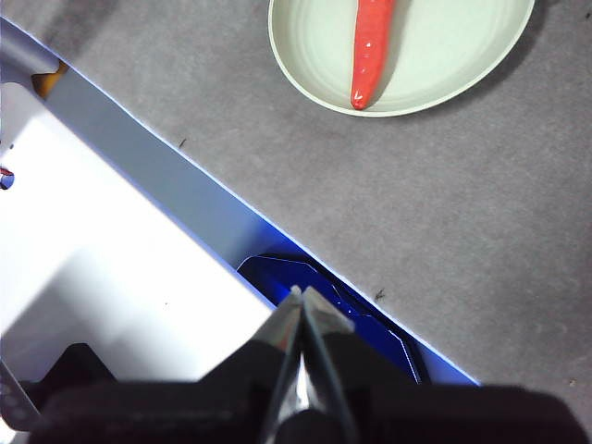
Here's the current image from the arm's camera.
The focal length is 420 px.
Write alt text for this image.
A glossy red pepper-like object rests in a pale round dish on a grey surface, seen from above a dark gripper.
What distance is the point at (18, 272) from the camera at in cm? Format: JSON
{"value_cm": 39.6}
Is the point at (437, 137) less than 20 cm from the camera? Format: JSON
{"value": false}
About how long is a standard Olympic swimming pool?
50 metres
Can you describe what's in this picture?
A camera looks down past a dark gripper at a grey surface holding a pale dish with a long red item in it, beside a white panel and a blue-tinted strip running diagonally.
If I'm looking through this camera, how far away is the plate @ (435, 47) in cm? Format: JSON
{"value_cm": 32.3}
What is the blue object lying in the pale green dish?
The object in the dish is red, not blue.
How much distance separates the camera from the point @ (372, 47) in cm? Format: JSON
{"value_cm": 31.7}
